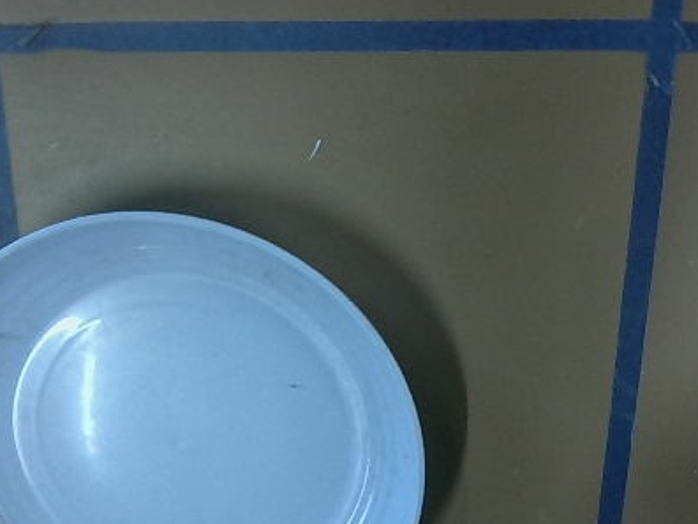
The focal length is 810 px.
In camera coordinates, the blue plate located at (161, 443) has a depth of 33.2 cm.
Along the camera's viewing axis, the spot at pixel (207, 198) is 30.7 cm out.
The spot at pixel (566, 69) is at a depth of 28.2 cm.
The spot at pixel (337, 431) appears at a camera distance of 32.2 cm.
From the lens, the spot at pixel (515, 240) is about 29.9 cm away.
